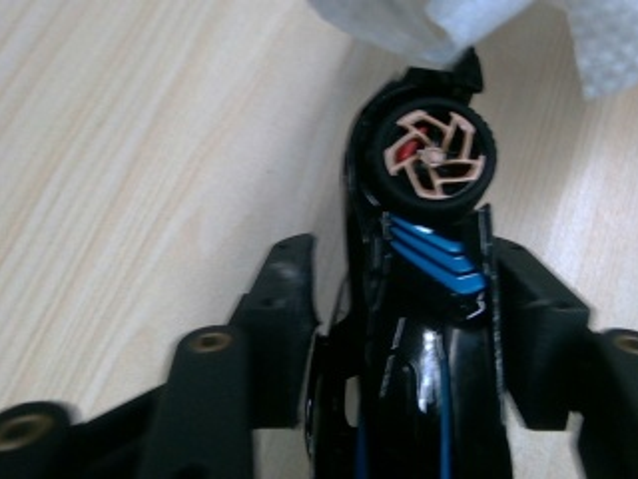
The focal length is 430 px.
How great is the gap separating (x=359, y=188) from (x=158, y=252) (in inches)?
3.51

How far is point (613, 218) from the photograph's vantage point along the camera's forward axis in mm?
127

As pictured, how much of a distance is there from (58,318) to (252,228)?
71mm

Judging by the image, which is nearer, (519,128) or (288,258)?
(288,258)

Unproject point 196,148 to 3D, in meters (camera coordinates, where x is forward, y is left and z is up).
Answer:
(0.158, 0.043, 0.032)

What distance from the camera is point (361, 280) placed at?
3.25 inches

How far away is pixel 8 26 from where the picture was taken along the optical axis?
0.19m

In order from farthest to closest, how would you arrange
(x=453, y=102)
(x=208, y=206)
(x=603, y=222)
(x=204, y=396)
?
(x=208, y=206) > (x=603, y=222) > (x=453, y=102) > (x=204, y=396)

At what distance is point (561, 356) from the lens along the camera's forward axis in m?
0.07

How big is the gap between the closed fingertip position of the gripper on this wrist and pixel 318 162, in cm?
5.4

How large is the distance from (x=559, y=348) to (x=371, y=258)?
1.40 inches

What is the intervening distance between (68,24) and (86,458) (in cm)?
18.3

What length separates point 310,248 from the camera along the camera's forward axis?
3.81 inches

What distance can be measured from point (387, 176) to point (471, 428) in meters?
0.05

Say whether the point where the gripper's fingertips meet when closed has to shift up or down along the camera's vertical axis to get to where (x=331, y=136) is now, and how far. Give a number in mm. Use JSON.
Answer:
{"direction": "up", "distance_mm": 43}

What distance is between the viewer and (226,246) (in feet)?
0.48

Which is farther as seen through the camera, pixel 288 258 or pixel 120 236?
pixel 120 236

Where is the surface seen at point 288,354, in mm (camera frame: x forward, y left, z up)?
(73, 5, -19)

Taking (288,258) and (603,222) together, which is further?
(603,222)

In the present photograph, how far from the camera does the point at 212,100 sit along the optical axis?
0.532ft

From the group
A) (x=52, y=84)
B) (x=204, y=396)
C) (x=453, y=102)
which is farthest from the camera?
(x=52, y=84)

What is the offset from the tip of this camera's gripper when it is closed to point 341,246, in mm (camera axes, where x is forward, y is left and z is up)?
(27, 12, 5)

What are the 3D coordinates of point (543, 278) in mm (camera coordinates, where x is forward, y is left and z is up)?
(75, -41, -7)

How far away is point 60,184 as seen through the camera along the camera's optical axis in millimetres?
164

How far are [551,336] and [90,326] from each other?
139mm

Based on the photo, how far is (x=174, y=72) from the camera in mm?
168

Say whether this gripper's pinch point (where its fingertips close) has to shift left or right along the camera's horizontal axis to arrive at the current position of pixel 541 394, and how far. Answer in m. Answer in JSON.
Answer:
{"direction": "right", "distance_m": 0.018}
